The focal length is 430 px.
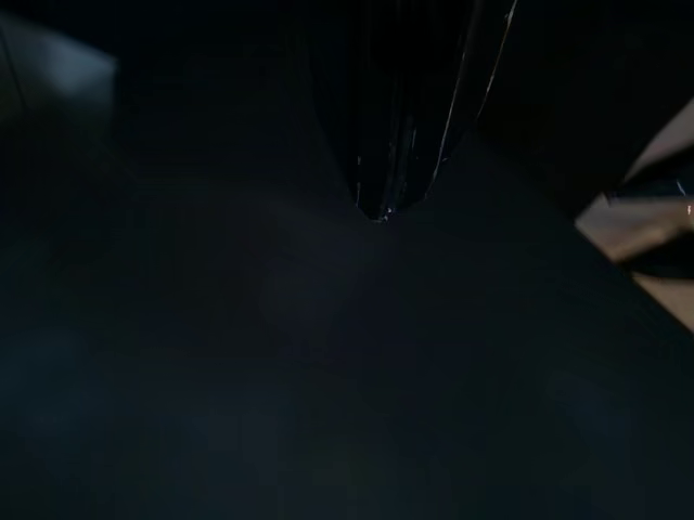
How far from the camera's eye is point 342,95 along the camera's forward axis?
7.9cm

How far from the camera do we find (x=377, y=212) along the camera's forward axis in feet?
0.311

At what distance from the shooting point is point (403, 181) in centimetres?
8.2

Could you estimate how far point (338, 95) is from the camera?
80 mm

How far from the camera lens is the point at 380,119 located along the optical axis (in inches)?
2.95
